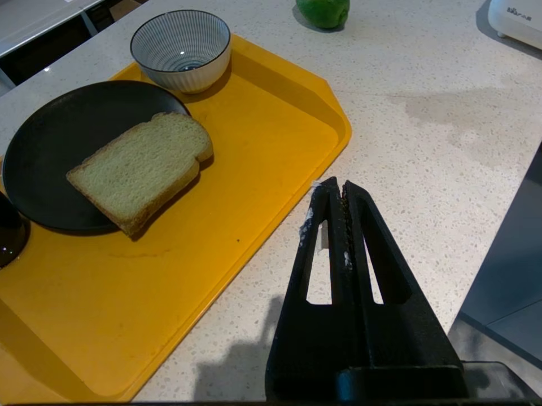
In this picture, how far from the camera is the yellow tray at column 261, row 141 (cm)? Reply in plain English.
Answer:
The z-distance from the camera to the yellow tray at column 261, row 141 is 43.9 centimeters.
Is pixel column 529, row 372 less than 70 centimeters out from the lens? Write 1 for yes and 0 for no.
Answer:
0
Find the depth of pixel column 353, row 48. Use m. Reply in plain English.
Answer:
Pixel column 353, row 48 sits 0.517 meters from the camera.
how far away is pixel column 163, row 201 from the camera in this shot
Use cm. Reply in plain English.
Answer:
The range from the camera to pixel column 163, row 201 is 37.8 centimeters.
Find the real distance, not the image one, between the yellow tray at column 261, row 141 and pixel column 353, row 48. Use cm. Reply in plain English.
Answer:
Taking depth into account, the yellow tray at column 261, row 141 and pixel column 353, row 48 are 20.9 centimeters apart.
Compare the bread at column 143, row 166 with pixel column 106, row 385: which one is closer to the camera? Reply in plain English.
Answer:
Between the bread at column 143, row 166 and pixel column 106, row 385, the one closer to the camera is pixel column 106, row 385.
